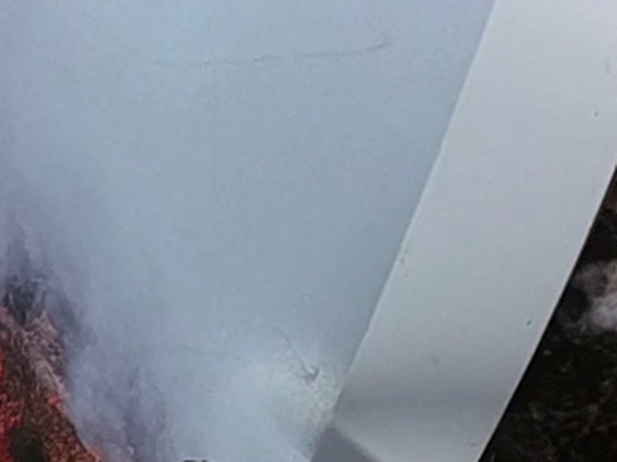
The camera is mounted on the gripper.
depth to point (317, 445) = 11.1 centimetres
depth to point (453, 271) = 9.5 centimetres
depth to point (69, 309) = 15.0 centimetres
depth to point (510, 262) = 9.0 centimetres
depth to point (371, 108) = 10.2 centimetres
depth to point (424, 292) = 9.8 centimetres
